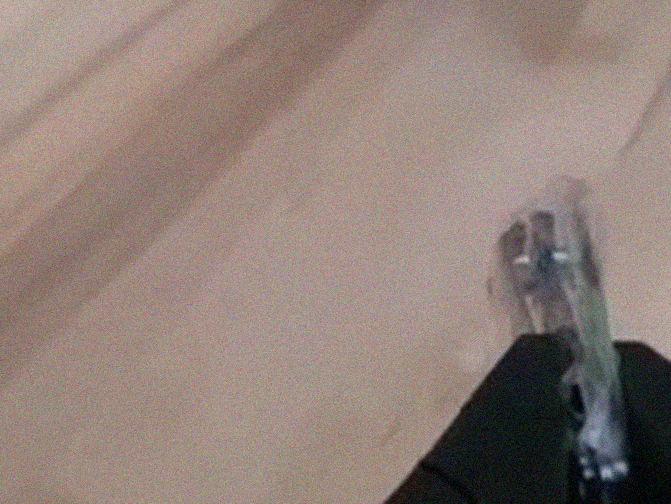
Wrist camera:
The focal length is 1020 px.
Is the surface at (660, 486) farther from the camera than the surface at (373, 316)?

No

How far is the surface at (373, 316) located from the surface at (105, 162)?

~94 mm

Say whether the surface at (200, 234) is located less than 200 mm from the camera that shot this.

No

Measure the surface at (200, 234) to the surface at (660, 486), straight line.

~253 mm

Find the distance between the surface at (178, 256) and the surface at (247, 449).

~60 mm

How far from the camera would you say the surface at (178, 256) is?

~312 mm

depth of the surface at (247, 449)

~295 mm

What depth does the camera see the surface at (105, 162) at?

~316 mm

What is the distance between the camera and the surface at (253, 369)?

~306 mm

